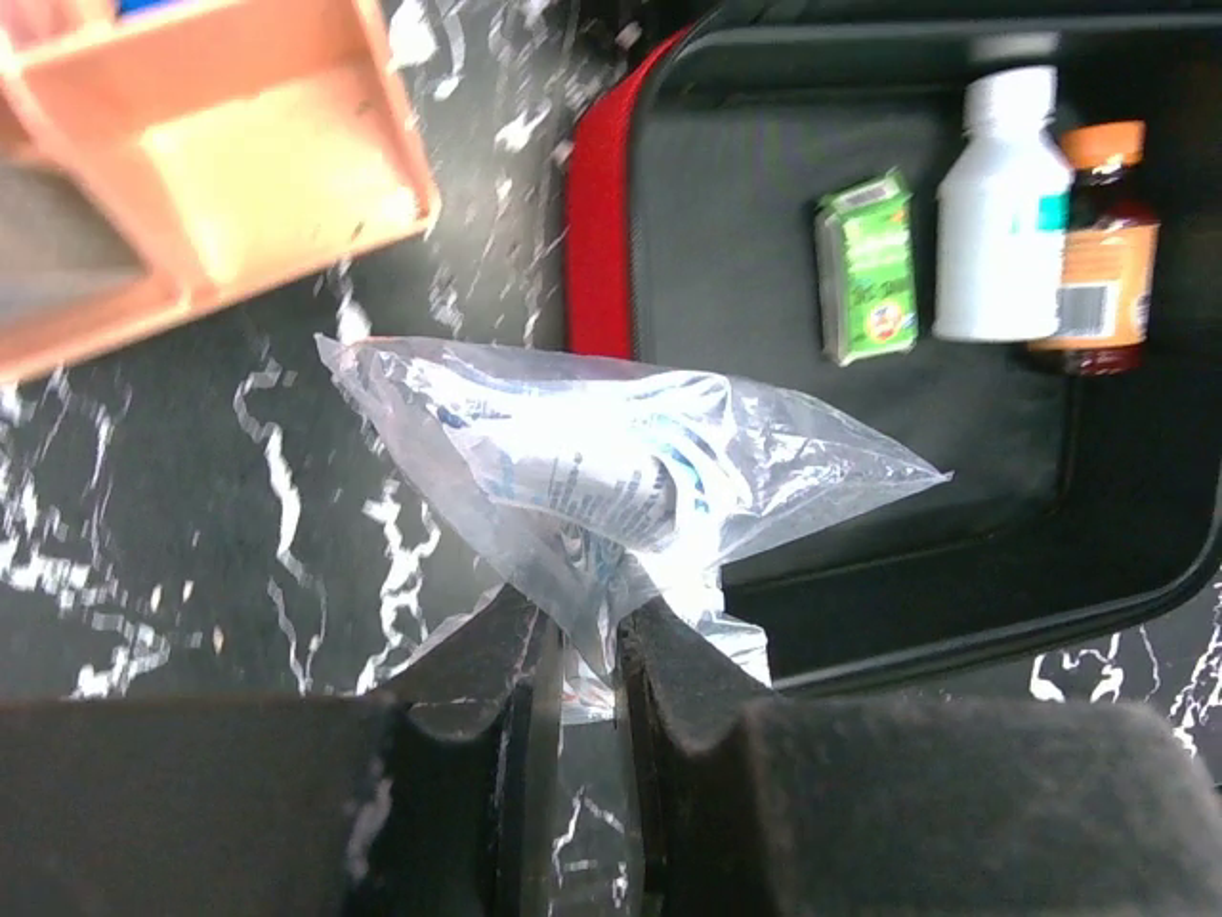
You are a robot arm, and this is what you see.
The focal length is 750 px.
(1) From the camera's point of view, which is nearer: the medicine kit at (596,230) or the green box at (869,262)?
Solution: I'd say the medicine kit.
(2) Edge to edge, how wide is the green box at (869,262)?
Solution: My estimate is 3.6cm.
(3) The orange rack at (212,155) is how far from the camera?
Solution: Maybe 25.6cm.
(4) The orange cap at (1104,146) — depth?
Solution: Maybe 29.4cm.
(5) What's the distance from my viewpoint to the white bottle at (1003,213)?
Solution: Around 28.2cm.
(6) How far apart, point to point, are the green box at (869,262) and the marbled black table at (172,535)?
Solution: They're about 29.1cm apart.
